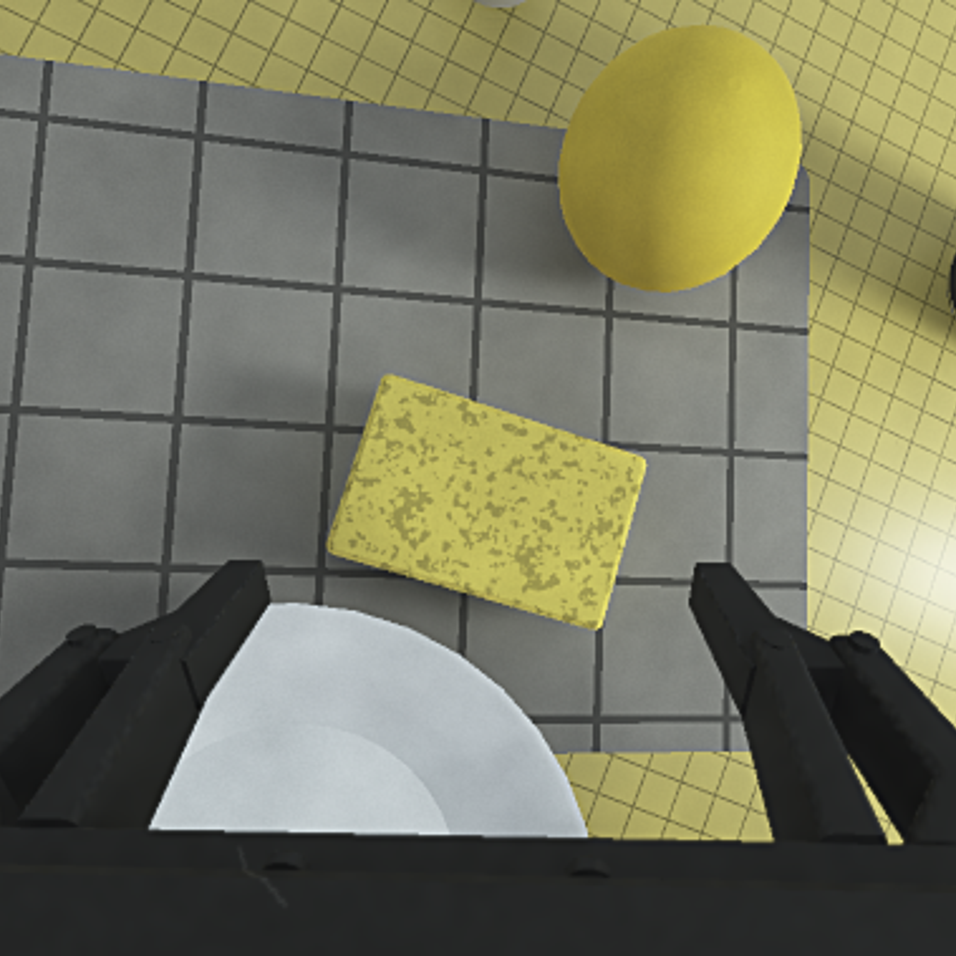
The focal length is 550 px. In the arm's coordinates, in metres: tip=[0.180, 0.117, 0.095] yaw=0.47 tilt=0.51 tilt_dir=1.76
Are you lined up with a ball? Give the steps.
Ball: at (679, 157)
Spot straight below the gripper: (466, 567)
Error right in the picture ≈ 0.053 m
Error up in the picture ≈ 0.110 m
Picture right, in the arm's axes = (cos(yaw), sin(yaw)) = (cos(0.47), sin(0.47)) = (0.892, 0.453)
Picture up, in the arm's axes = (-sin(yaw), cos(yaw)) = (-0.453, 0.892)
Move = error right × picture right + error up × picture up = 0.053 × (0.892, 0.453) + 0.110 × (-0.453, 0.892) = (-0.003, 0.122) m
New position = tip + move = (0.180, 0.117) + (-0.003, 0.122) = (0.177, 0.239) m
Distance to move = √((-0.003)² + 0.122²) = 0.122 m
Lined up (within 0.02 m)? 0.122 ≥ 0.02, so no
